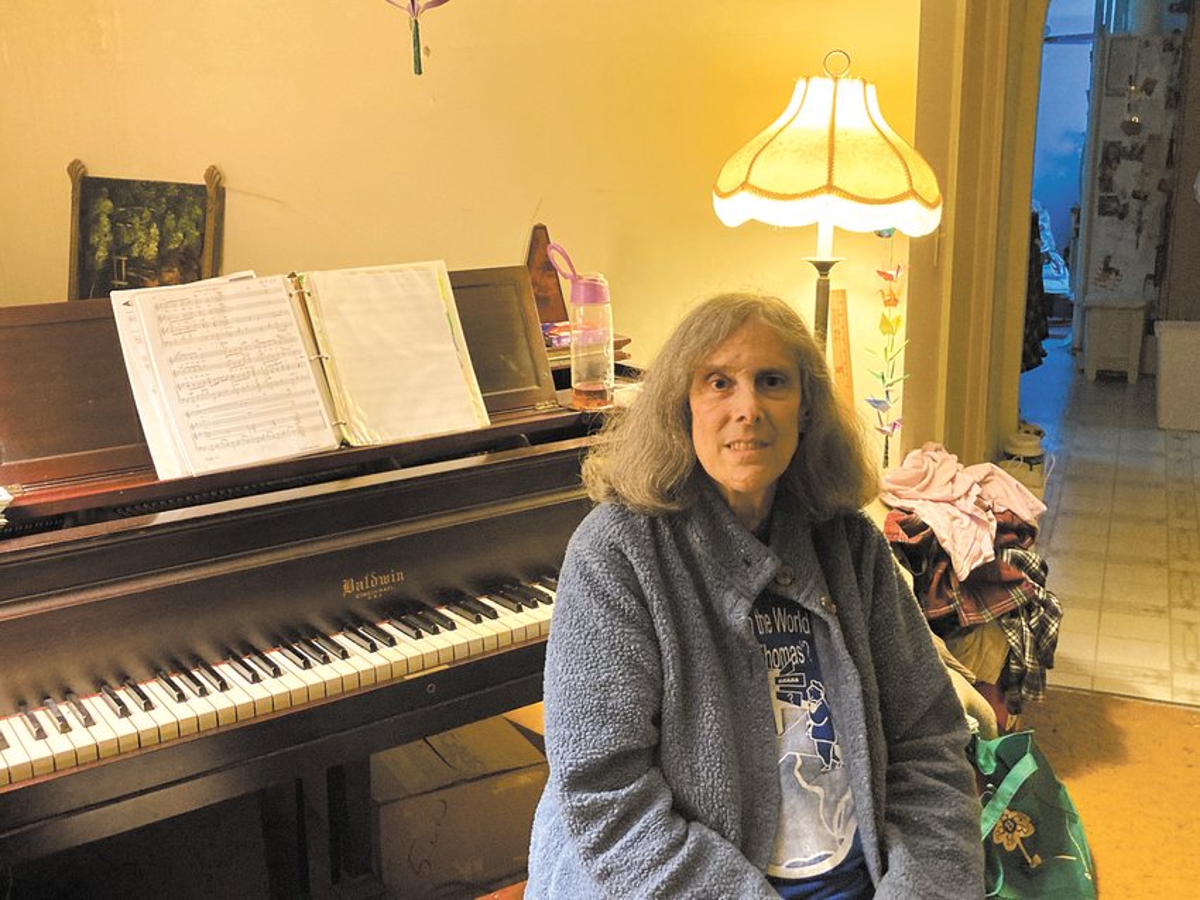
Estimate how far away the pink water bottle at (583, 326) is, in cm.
234.0
